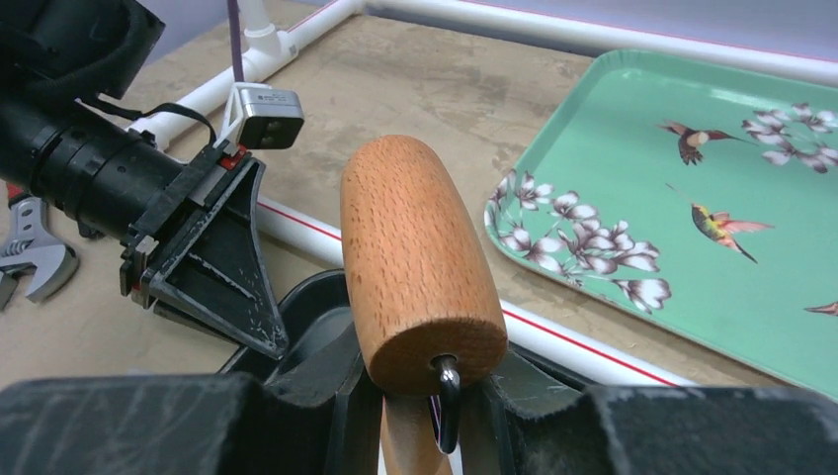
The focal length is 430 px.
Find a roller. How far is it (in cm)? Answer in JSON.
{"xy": [415, 267], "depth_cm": 7.9}
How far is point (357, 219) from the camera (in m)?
0.092
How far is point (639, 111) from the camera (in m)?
0.396
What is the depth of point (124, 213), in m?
0.231
